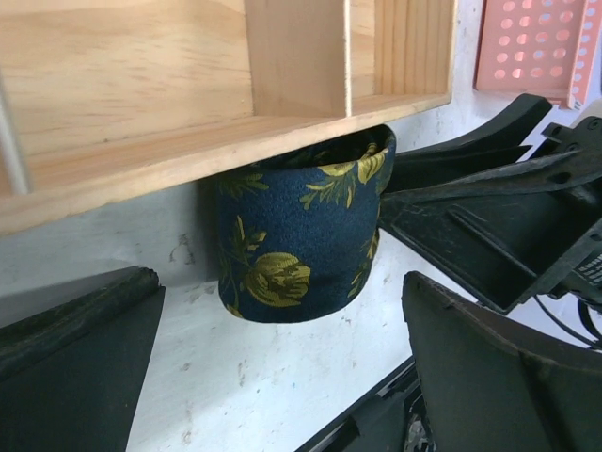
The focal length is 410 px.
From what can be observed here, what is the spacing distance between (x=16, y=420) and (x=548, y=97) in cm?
43.6

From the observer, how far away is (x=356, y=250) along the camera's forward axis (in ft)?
0.474

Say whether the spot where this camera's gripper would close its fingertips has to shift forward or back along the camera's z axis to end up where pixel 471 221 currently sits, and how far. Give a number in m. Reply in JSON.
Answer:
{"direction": "forward", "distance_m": 0.039}

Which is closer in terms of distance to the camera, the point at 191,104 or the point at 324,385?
the point at 191,104

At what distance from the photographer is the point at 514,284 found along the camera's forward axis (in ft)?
0.633

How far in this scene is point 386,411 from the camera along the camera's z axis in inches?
15.04

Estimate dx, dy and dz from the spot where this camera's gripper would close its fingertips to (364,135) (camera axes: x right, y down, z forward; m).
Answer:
(0.035, -0.057, 0.022)

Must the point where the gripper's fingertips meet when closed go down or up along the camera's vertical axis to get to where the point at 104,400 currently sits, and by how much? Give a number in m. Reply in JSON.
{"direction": "down", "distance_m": 0.027}

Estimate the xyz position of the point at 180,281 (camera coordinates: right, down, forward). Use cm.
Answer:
(-4.9, 2.2, 16.4)

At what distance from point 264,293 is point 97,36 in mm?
95

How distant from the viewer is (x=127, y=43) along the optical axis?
0.126m

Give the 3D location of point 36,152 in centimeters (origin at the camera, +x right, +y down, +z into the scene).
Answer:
(-7.4, -2.1, 11.1)

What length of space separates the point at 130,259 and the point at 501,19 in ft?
1.332

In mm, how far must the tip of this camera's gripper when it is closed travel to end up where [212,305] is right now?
48

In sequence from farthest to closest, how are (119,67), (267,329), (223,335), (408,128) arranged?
1. (408,128)
2. (267,329)
3. (223,335)
4. (119,67)

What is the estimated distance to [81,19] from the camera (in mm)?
115

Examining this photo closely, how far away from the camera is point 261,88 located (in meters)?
0.169

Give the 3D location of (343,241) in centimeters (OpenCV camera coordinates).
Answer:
(1.4, 0.5, 13.8)

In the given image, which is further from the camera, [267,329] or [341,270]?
[267,329]

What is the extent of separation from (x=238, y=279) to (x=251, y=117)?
0.071m

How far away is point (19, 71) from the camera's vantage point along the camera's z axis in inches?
4.13

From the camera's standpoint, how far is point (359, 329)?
307 mm

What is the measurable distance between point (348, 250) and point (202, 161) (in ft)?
0.205

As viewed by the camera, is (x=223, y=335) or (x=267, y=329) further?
(x=267, y=329)

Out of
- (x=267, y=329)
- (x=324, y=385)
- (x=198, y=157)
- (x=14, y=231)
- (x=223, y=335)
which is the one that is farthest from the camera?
(x=324, y=385)

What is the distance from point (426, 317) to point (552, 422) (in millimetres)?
60

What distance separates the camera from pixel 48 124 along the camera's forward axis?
0.113m
